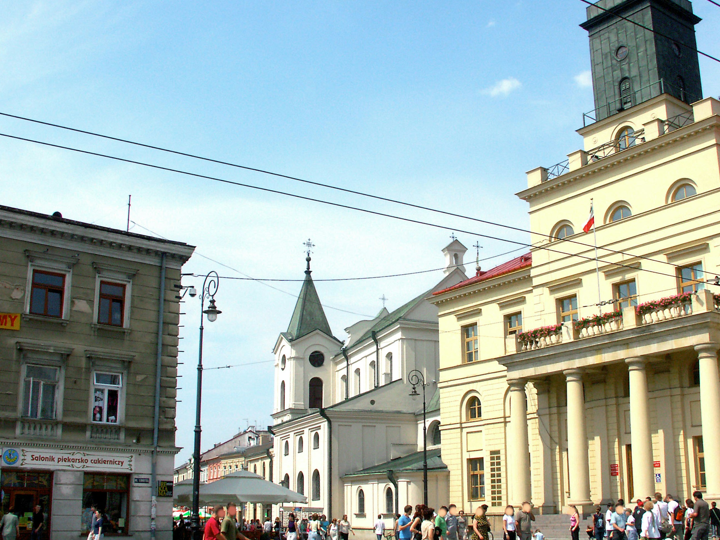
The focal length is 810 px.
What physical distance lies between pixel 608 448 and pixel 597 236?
9457 millimetres

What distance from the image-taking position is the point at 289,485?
62.1 m

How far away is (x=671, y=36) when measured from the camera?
3996 centimetres

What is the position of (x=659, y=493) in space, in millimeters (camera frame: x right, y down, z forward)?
(11758, 8779, 31368)

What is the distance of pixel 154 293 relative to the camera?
30.1 m

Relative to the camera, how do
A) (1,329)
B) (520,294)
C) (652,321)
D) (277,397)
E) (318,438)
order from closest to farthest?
(1,329)
(652,321)
(520,294)
(318,438)
(277,397)

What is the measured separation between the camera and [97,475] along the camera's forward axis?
90.3 ft

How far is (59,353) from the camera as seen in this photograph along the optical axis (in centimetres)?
2749

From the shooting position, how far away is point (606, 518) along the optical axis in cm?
2399

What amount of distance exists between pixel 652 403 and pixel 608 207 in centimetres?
907

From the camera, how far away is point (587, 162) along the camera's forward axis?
38485 millimetres

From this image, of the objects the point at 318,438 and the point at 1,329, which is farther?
the point at 318,438

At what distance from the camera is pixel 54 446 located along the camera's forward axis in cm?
2673

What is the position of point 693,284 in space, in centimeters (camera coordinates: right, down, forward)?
(1350, 59, 3256)

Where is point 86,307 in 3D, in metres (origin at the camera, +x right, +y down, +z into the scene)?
(-9.49, 1.30, 28.59)

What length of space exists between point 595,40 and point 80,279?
1110 inches

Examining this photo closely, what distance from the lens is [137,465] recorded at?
28259 millimetres

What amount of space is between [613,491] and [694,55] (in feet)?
71.5

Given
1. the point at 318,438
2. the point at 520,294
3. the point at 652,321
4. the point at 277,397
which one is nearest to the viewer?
the point at 652,321

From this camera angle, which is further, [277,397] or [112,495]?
[277,397]

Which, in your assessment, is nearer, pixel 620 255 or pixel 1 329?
pixel 1 329

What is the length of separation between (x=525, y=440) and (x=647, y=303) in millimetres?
9410

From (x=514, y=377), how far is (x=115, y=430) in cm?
1824
